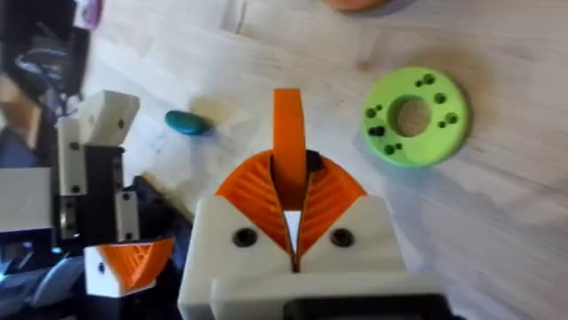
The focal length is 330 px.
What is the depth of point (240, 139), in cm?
44.3
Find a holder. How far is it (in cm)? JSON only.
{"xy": [379, 96], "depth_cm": 31.1}
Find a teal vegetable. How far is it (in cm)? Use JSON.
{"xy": [187, 123], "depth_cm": 46.3}
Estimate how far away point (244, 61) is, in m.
0.457
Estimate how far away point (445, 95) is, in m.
0.272
